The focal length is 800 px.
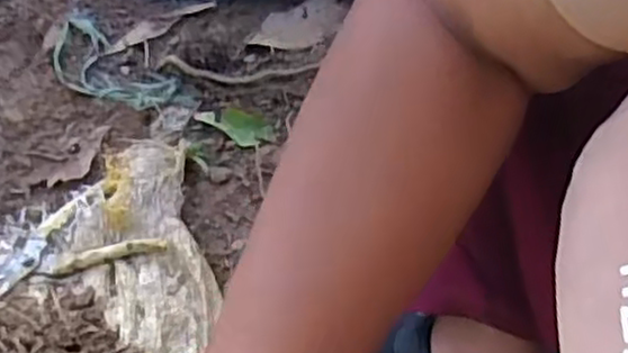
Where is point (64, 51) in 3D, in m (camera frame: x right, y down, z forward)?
(-0.269, -0.135, 0.865)

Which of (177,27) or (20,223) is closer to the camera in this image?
(20,223)

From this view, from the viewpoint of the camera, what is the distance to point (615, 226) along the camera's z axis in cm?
24.9

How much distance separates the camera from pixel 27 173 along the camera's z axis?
0.783m

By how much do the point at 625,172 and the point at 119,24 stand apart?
0.742 meters

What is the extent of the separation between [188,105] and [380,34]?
55.3cm

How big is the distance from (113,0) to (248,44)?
0.567 ft

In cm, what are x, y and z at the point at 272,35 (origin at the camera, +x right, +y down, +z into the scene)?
(-4.6, -15.7, 88.7)

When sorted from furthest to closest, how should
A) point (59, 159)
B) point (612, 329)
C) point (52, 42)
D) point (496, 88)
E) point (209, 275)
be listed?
point (52, 42), point (59, 159), point (209, 275), point (496, 88), point (612, 329)

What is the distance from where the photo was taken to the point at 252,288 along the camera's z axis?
0.307 meters

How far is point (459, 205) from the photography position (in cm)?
30.6

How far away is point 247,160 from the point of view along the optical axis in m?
0.788

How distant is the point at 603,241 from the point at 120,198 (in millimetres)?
548

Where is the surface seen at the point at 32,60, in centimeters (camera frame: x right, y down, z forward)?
(-30.5, -12.6, 86.8)

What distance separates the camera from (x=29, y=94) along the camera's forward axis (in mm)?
837

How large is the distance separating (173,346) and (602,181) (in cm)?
47.3

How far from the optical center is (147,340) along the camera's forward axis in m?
0.665

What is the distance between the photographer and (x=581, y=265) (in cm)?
26.5

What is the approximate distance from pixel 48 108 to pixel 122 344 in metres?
0.287

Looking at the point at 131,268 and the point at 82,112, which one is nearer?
the point at 131,268

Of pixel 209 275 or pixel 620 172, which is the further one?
pixel 209 275

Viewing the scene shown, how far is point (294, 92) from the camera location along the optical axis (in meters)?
0.838

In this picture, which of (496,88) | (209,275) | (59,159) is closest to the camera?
(496,88)
